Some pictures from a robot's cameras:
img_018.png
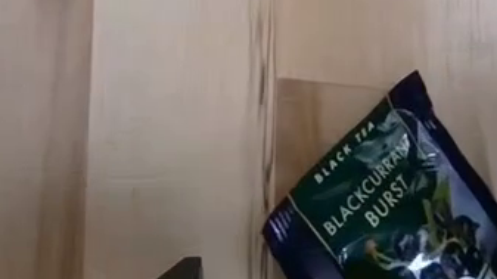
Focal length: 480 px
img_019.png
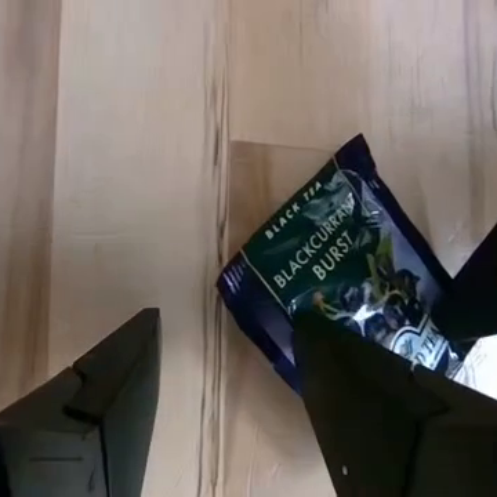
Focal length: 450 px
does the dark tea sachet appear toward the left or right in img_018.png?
right
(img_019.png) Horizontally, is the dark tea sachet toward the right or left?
right
